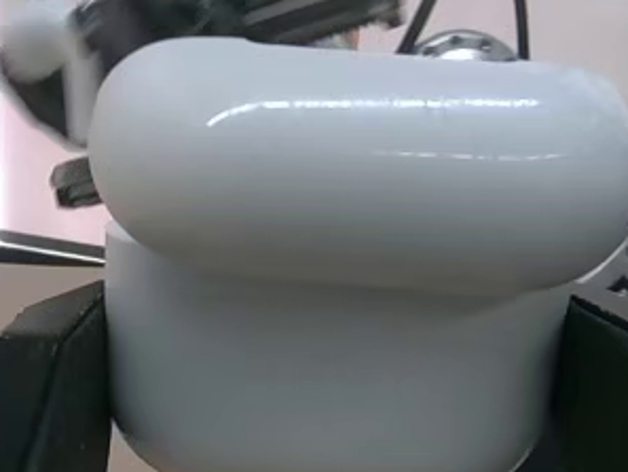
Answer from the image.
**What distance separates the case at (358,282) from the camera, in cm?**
8.3

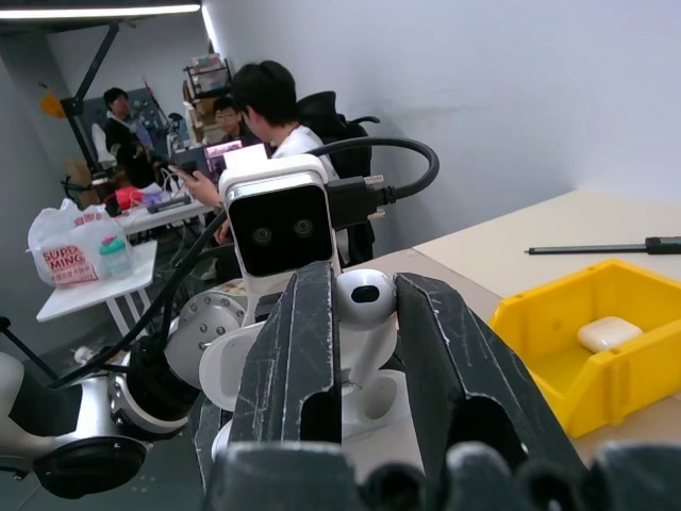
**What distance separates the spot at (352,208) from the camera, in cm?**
19.6

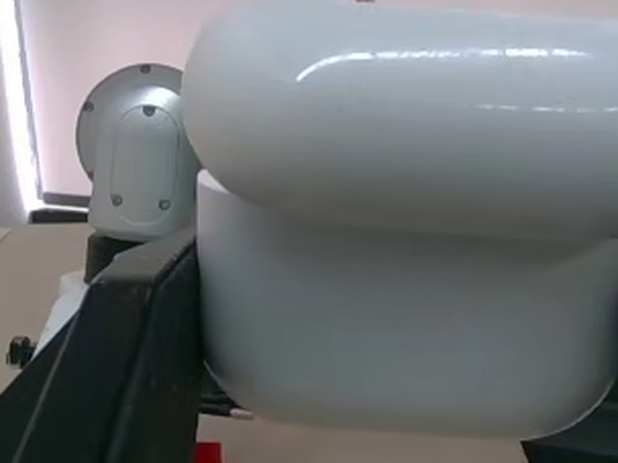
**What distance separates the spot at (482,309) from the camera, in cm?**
8.7

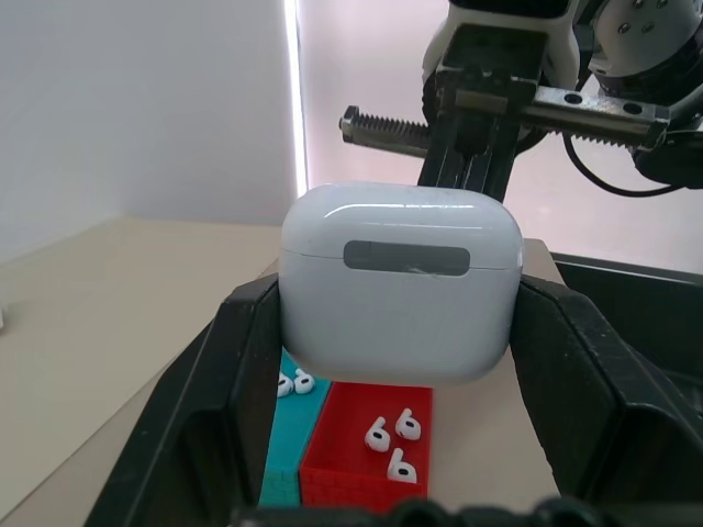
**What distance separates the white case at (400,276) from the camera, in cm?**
8.7

